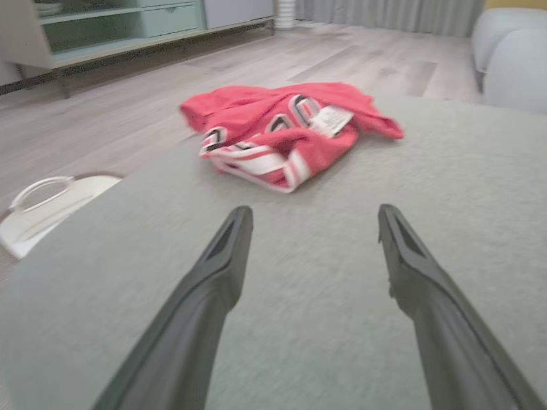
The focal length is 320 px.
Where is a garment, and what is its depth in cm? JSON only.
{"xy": [288, 130], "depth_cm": 24.7}
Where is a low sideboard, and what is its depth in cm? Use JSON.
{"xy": [111, 12], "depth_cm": 152.7}
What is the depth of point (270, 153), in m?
0.246
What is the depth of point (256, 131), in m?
0.301
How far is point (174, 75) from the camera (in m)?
1.751
